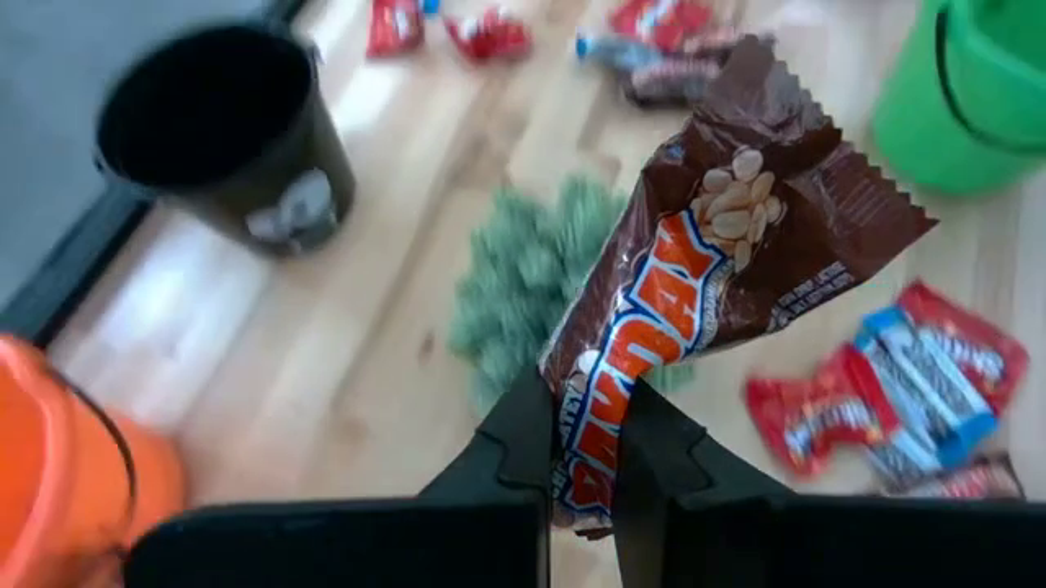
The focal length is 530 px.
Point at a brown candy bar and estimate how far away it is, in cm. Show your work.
Pixel: (764, 221)
Endpoints: (559, 399), (839, 132)
Span in the image = sqrt((839 - 559)^2 + (399 - 132)^2) = 387 px
Physical span ≈ 6.3 cm
Distance from the camera = focal length * physical span / span in the image = 530 * 6.3 / 387 = 8.6 cm
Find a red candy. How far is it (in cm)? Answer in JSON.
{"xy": [986, 351], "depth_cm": 34.6}
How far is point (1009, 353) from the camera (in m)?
0.35
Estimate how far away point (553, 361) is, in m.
0.10
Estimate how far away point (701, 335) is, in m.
0.09
